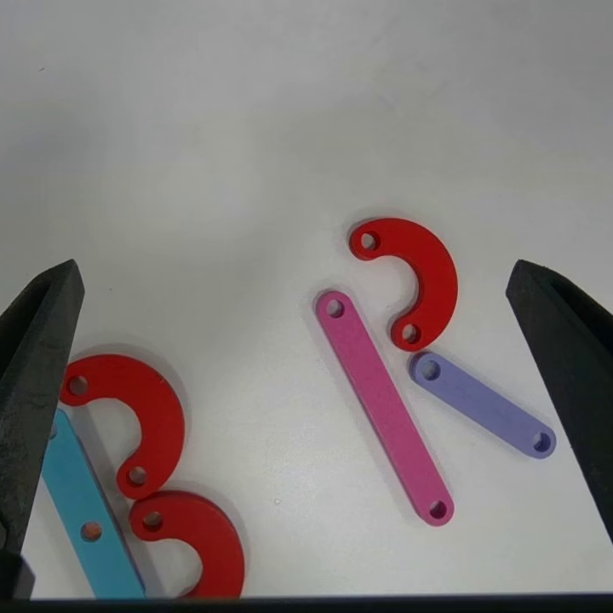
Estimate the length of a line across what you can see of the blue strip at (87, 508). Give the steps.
Physical span ≈ 2.1 cm
Edges: (62, 520), (105, 501)
Apparent span = sqrt((105 - 62)^2 + (520 - 501)^2) = 47 px
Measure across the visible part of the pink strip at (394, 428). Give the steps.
Physical span ≈ 13.2 cm
Edges: (326, 293), (443, 524)
Apparent span = sqrt((443 - 326)^2 + (524 - 293)^2) = 259 px
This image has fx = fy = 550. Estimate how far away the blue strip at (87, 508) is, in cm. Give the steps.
Depth = focal length * physical span / apparent span = 550 * 2.1 / 47 = 24.6 cm
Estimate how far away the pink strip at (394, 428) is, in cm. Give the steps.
Depth = focal length * physical span / apparent span = 550 * 13.2 / 259 = 28.0 cm
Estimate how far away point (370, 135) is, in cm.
28.0
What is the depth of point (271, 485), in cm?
27.0
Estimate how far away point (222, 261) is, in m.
0.27
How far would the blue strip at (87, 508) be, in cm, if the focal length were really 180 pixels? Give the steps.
Depth = focal length * physical span / apparent span = 180 * 2.1 / 47 = 8.0 cm
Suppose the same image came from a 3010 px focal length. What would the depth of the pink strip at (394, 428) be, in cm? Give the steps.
Depth = focal length * physical span / apparent span = 3010 * 13.2 / 259 = 153.4 cm
